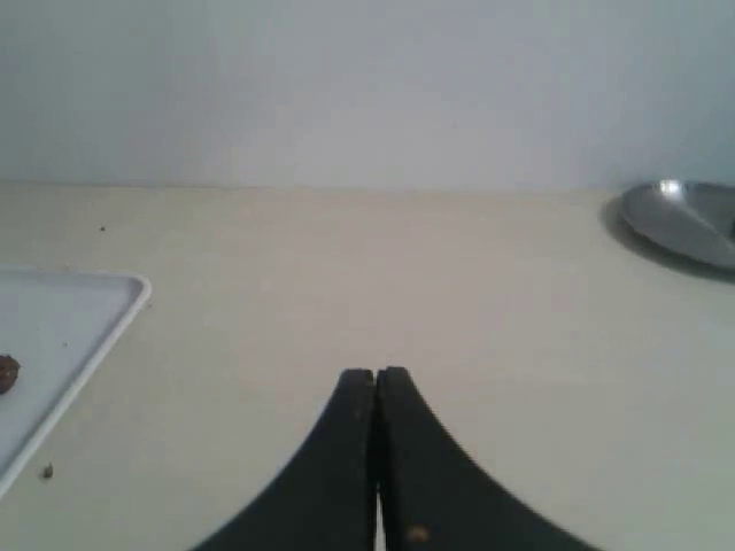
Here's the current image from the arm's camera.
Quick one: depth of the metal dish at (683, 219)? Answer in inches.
around 23.7in
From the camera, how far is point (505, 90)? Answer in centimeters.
around 61.1cm
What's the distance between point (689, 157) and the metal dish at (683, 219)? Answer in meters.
around 0.089m
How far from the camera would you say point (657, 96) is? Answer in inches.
around 23.9in
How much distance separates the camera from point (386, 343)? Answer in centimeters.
around 43.7cm
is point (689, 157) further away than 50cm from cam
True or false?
true
